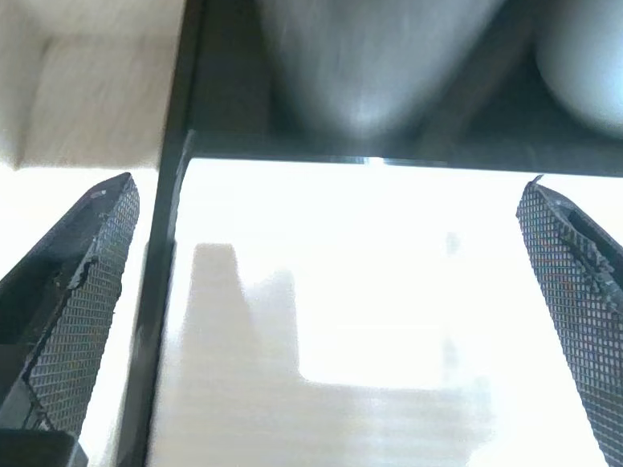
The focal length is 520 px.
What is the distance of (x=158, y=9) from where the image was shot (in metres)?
0.256

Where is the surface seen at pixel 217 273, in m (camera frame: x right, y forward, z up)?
(-0.031, 0.167, -0.013)

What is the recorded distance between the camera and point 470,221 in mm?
174

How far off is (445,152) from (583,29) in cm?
5.8

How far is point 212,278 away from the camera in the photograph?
0.166 metres

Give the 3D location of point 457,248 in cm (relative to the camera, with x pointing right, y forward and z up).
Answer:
(4.7, 17.1, -0.5)

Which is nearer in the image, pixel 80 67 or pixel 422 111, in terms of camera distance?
pixel 422 111

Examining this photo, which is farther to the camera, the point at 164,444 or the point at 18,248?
the point at 18,248

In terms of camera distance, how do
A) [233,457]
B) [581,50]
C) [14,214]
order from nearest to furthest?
[233,457] < [581,50] < [14,214]

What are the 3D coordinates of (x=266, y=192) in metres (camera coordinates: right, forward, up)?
(-0.016, 0.175, 0.014)

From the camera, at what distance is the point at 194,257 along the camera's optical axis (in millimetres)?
168

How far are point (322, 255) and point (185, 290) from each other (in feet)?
0.148

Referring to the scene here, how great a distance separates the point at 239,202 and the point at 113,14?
15.4 centimetres

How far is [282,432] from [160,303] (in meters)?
0.055

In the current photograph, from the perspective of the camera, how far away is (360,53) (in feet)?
0.475

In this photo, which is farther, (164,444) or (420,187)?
(420,187)

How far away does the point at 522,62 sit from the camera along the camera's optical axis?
19.3 cm

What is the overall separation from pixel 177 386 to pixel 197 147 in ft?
0.263

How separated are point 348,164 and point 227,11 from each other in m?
0.082

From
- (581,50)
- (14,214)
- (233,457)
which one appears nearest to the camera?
(233,457)

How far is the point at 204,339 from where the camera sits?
16.0 centimetres

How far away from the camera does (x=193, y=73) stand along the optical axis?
0.191 meters

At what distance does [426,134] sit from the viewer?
183 millimetres
